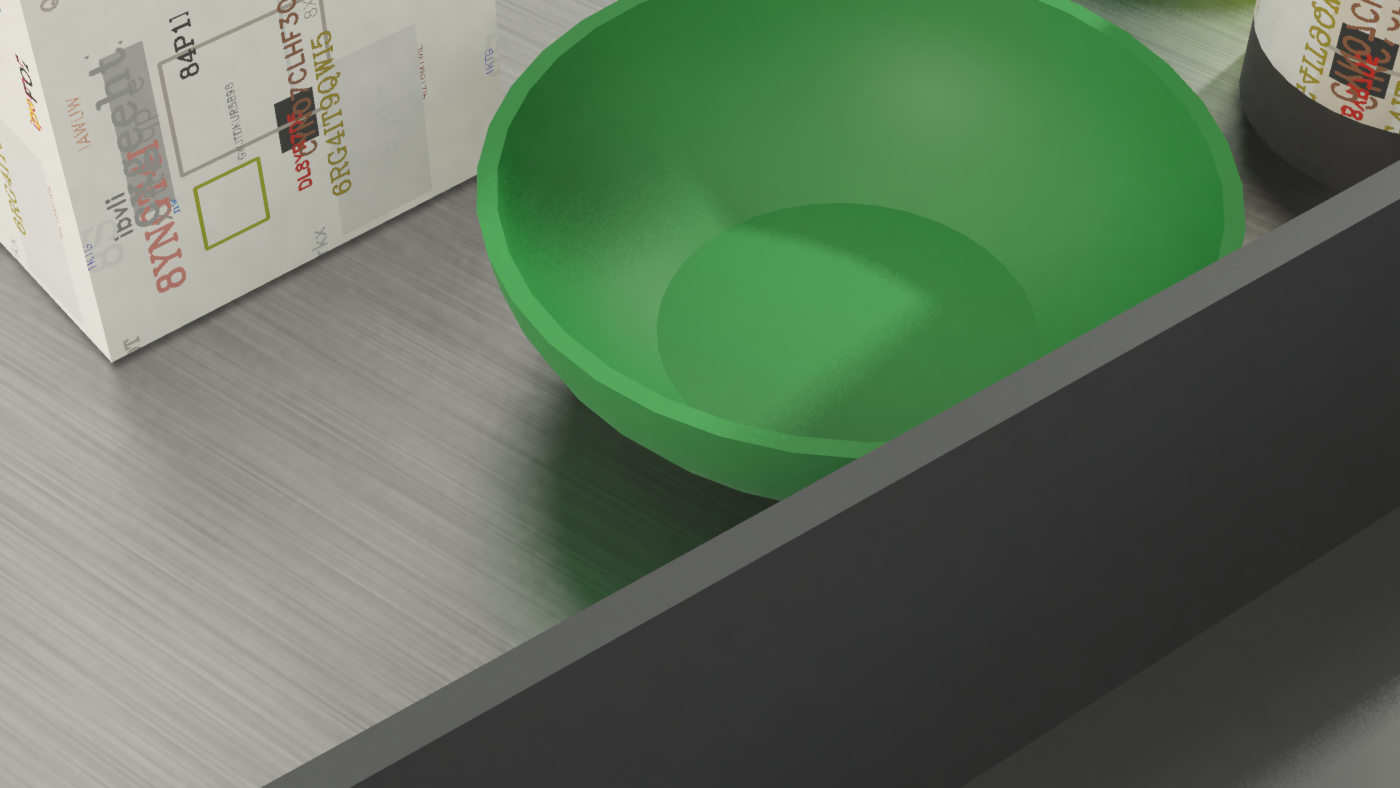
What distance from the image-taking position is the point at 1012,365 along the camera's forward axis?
1.164ft

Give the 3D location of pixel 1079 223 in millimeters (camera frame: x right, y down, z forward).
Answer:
(61, -27, 366)

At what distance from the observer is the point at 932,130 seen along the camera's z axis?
1.249 ft

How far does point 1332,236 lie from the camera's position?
0.270 meters

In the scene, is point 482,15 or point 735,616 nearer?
point 735,616

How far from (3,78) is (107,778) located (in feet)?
0.337

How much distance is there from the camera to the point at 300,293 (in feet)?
1.217

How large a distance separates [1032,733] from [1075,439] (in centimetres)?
5.9

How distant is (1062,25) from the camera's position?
367 millimetres

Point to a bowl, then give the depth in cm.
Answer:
[836,213], 37.9 cm

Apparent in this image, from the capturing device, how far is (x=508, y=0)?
0.426 meters

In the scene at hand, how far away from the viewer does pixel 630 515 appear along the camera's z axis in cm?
33.8

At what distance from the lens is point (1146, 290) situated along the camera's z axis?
0.349 meters

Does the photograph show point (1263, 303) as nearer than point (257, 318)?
Yes

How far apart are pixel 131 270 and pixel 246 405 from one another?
0.027 meters

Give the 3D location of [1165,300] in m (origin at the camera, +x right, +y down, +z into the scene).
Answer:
(0.053, -0.011, 0.263)

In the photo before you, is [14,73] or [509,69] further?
[509,69]

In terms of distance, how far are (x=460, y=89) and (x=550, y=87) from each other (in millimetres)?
25
